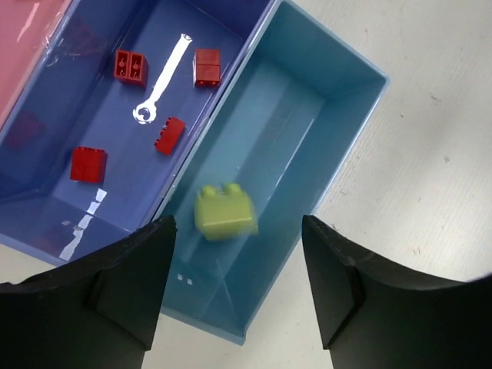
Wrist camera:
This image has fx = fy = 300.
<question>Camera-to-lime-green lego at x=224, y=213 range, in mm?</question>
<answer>about 184 millimeters</answer>
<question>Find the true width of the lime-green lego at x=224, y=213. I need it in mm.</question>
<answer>about 36 millimeters</answer>
